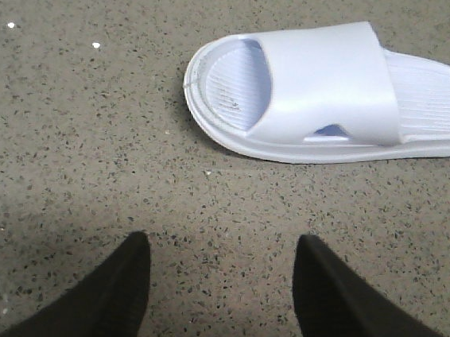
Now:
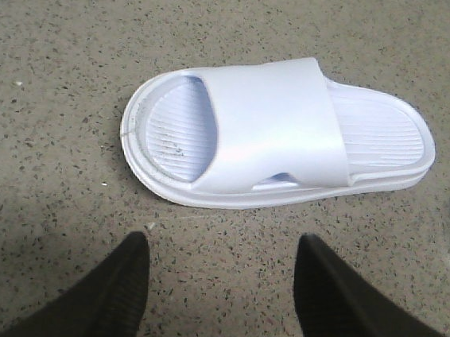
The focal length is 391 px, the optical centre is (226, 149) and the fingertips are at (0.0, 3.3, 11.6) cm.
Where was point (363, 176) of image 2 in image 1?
[416, 136]
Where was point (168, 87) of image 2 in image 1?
[226, 49]
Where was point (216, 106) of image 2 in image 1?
[271, 61]
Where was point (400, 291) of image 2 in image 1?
out of view
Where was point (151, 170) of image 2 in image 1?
[210, 116]
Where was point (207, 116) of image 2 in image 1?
[261, 77]
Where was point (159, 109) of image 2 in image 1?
[218, 68]
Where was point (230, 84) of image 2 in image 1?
[286, 45]
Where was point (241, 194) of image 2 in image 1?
[293, 145]
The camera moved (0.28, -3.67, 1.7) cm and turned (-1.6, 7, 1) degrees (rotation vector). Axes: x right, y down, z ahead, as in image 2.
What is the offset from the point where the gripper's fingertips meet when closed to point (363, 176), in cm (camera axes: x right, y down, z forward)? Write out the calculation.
Same point in image 1: (416, 136)
Lens distortion: small
Corrected for the turn = (416, 136) rotated by (1.6, -7, -1) degrees = (360, 123)
Shift in y = 123 - 176 = -53 px
Pixels from centre = 123 - 149 = -26 px
Depth = (focal length × move down - pixels from centre × move ahead) / shift = (391 × (-3.67) - (-26) × 1.7) / (-53) = (-1434.97 - (-44.2)) / (-53) = -1390.77 / (-53) = 26.2 cm
Right of the camera = (x - centre x) × depth / focal length = (363 - 226) × 26.2 / 391 = 9.2 cm
Down from the camera = (y - centre y) × depth / focal length = (176 - 149) × 26.2 / 391 = 1.8 cm
From the fingertips = (right, down, depth) - fingertips = (9.2, 1.8, 26.2) - (0.0, 3.3, 11.6) = (9.2, -1.5, 14.6) cm
Between the fingers? no
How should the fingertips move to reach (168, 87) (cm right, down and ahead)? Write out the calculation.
Same point in image 1: (226, 49)
Lens distortion: small
Corrected for the turn = (226, 49) rotated by (1.6, -7, -1) degrees = (176, 37)
Shift in y = 37 - 87 = -50 px
Pixels from centre = 37 - 149 = -112 px
Depth = (focal length × move down - pixels from centre × move ahead) / shift = (391 × (-3.67) - (-112) × 1.7) / (-50) = (-1434.97 - (-190.4)) / (-50) = -1244.57 / (-50) = 24.9 cm
Right of the camera = (x - centre x) × depth / focal length = (168 - 226) × 24.9 / 391 = -3.7 cm
Down from the camera = (y - centre y) × depth / focal length = (87 - 149) × 24.9 / 391 = -3.9 cm
From the fingertips = (right, down, depth) - fingertips = (-3.7, -3.9, 24.9) - (0.0, 3.3, 11.6) = (-3.7, -7.2, 13.3) cm
Between the fingers? no
